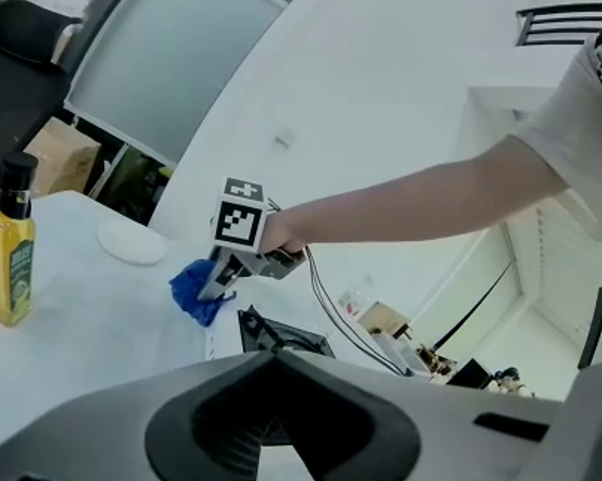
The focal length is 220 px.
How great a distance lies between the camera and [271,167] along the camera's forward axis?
3.616ft

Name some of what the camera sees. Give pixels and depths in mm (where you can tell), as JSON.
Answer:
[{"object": "stove", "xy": [283, 337]}, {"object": "cloth", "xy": [195, 289], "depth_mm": 333}]

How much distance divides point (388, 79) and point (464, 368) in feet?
11.400

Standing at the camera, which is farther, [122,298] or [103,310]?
[122,298]

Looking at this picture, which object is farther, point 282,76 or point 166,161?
point 166,161

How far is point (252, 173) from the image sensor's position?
1.084m

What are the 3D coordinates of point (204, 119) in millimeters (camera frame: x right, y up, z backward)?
(-429, 560, -899)

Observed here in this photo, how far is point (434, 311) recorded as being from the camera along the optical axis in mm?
2495

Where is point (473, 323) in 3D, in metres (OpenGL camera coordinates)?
(2.867, -1.347, -3.170)

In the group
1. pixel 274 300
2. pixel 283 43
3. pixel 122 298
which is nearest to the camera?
pixel 122 298

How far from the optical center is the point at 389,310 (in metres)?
1.854

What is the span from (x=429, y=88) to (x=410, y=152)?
0.437 m

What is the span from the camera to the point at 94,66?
2.654ft

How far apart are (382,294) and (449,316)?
1.769 metres

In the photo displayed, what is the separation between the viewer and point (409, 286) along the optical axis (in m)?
1.842

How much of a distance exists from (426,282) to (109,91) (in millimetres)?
2792

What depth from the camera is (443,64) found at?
1130 millimetres

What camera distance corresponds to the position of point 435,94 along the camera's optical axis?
3.944 feet
